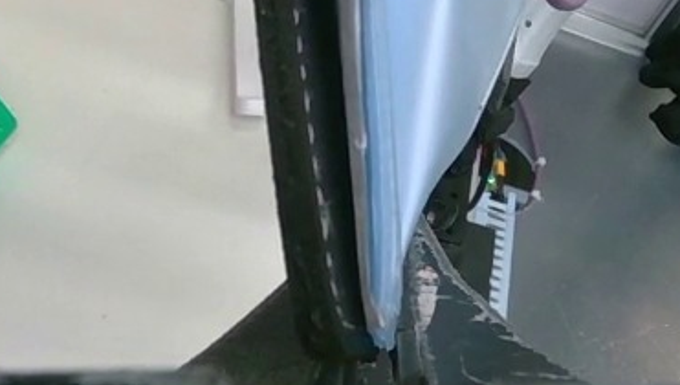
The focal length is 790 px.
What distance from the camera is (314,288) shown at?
0.283ft

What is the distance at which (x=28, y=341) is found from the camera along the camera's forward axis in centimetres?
56.3

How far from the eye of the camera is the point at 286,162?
84 millimetres

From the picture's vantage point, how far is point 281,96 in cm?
8.0

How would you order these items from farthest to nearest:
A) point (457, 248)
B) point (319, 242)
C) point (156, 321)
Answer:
point (457, 248) > point (156, 321) > point (319, 242)

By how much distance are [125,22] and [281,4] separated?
71.7 centimetres

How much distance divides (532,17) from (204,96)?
0.303 m

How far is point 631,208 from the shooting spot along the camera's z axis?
0.778 m

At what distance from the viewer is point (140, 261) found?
0.618 meters

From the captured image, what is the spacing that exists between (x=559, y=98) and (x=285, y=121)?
2.655 feet

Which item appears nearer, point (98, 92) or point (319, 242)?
point (319, 242)

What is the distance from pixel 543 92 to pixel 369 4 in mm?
800

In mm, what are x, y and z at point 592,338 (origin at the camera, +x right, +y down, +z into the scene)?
(217, 124, 679)

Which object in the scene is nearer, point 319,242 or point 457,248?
point 319,242

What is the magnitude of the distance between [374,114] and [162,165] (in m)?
0.607

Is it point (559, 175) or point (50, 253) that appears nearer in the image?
point (50, 253)

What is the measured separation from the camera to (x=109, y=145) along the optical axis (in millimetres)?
667

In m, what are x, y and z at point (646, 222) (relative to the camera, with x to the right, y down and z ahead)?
(0.303, 0.030, 0.772)

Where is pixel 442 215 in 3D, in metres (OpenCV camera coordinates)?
(0.091, 0.019, 0.703)

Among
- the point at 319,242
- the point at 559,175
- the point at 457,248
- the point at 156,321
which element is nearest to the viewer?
the point at 319,242

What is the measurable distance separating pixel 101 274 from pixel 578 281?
405mm

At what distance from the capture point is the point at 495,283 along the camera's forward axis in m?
0.686

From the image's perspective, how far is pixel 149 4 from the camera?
0.771 metres
